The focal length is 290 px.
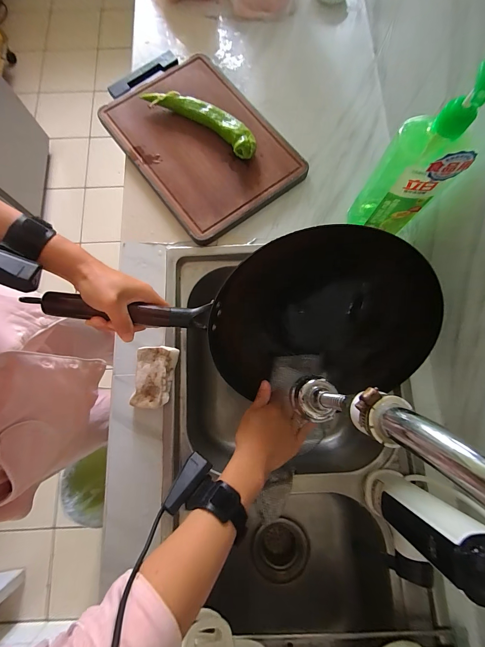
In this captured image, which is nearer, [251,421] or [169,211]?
[251,421]

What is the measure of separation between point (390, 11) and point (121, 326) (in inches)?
37.41

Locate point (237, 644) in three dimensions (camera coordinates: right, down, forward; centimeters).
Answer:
(-0.6, 42.0, 37.5)

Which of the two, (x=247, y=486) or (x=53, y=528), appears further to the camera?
(x=53, y=528)

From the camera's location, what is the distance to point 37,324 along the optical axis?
0.463 m

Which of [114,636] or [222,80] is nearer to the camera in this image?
[114,636]

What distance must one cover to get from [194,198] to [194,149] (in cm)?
10.2

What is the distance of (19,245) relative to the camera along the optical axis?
31.7 cm

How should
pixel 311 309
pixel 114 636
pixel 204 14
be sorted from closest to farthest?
pixel 114 636 < pixel 311 309 < pixel 204 14

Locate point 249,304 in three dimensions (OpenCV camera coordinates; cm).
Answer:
(1.0, -2.6, 40.5)

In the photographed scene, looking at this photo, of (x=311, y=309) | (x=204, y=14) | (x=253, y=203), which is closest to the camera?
(x=311, y=309)

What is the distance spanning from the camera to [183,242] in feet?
1.726

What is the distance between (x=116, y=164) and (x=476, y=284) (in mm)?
1635

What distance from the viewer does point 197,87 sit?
592 millimetres

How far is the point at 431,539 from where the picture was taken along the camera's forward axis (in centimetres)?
28.1

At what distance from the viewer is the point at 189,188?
0.544 meters

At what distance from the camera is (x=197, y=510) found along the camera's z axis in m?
0.327

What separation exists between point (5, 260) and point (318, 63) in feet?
2.469

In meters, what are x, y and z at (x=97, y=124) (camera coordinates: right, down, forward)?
(-0.744, -1.021, 1.471)

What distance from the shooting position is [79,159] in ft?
4.851

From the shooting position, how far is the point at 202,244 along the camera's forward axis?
520 mm

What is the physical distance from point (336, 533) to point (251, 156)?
0.723 m

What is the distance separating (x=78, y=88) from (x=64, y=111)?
6.44 inches
